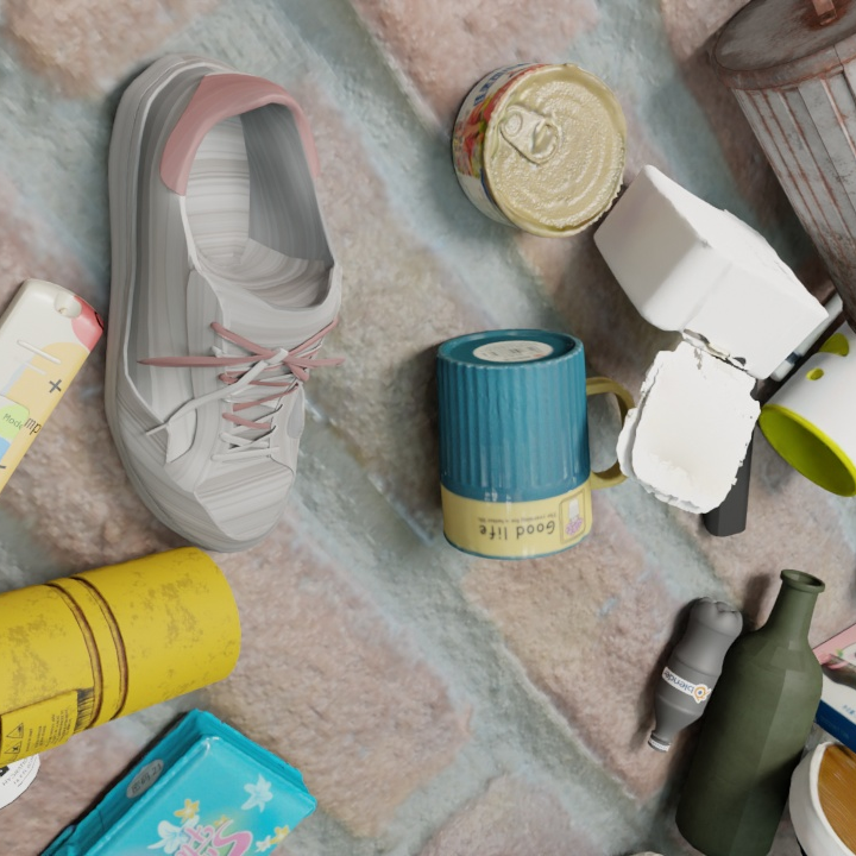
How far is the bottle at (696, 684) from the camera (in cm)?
74.7
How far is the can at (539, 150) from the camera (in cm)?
56.5
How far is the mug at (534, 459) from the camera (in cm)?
59.5
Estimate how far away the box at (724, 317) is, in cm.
58.8
